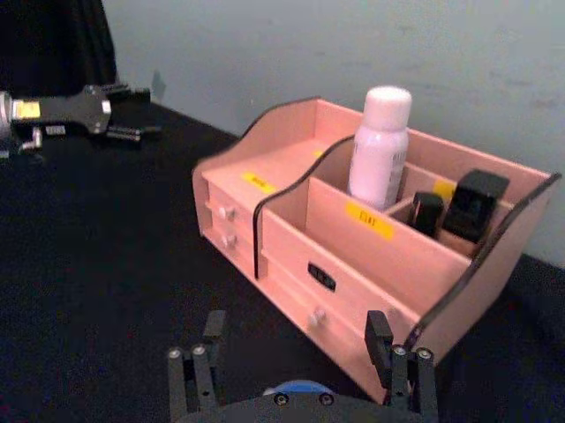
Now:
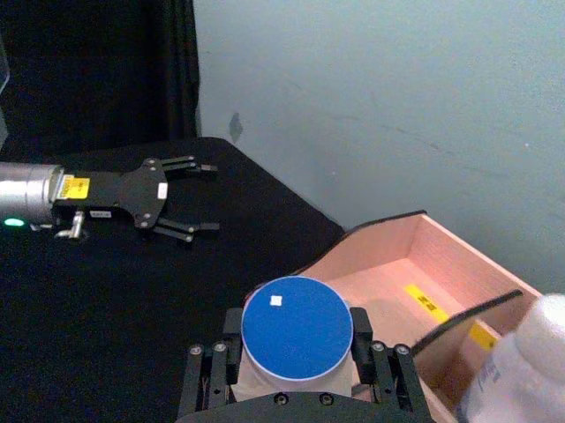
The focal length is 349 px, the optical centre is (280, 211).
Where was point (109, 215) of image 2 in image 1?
[63, 130]
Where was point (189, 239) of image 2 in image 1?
[137, 139]
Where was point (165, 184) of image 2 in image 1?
[108, 102]
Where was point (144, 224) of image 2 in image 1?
[97, 130]
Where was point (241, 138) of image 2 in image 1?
[166, 95]
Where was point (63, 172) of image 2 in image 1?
[11, 98]
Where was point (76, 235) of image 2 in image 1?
[38, 145]
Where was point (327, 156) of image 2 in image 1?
[244, 87]
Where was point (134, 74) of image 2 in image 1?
[44, 45]
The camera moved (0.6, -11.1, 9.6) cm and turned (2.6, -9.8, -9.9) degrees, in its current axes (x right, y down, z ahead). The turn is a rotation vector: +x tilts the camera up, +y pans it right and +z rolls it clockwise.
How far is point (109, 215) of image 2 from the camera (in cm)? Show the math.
Match in image 1: (63, 130)
Lens distortion: small
With the camera's turn undone = (63, 130) rotated by (-2.6, 9.8, 9.9) degrees = (154, 124)
Shift in y = 124 - 215 = -91 px
Pixels from centre = 124 - 211 = -87 px
Depth = (focal length * move down - pixels from centre * move ahead) / shift = (349 * (-11.1) - (-87) * 9.6) / (-91) = (-3873.9 - (-835.2)) / (-91) = -3038.7 / (-91) = 33.4 cm
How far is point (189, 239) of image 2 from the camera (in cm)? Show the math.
Match in image 1: (137, 139)
Lens distortion: small
With the camera's turn undone = (137, 139) rotated by (-2.6, 9.8, 9.9) degrees = (215, 141)
Shift in y = 141 - 239 = -98 px
Pixels from centre = 141 - 211 = -70 px
Depth = (focal length * move down - pixels from centre * move ahead) / shift = (349 * (-11.1) - (-70) * 9.6) / (-98) = (-3873.9 - (-672)) / (-98) = -3201.9 / (-98) = 32.7 cm
